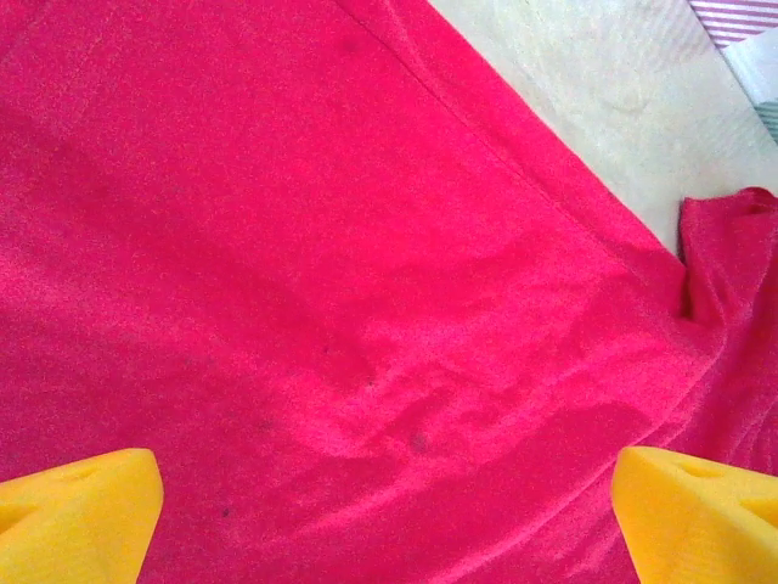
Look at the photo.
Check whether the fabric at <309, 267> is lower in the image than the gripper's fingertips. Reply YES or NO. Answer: NO.
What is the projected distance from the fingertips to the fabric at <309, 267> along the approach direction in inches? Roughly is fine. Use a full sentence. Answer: Measured along the approach axis, the fingertips are short of the fabric at <309, 267> by 4 in.
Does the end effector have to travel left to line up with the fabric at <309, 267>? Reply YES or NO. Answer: YES.
